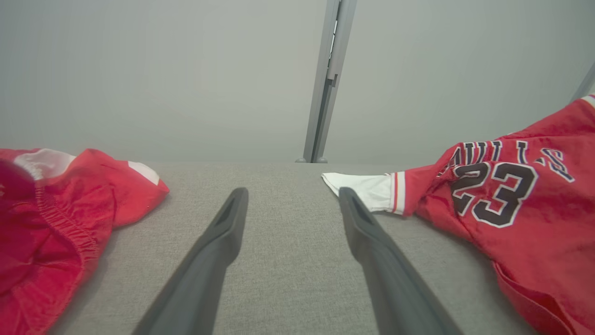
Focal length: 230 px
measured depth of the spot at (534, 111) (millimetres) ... 799
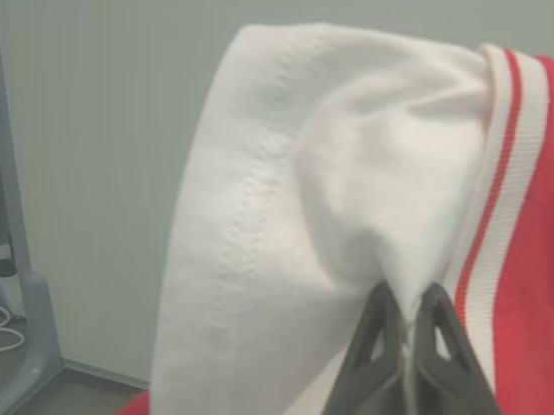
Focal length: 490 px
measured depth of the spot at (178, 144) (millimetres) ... 649
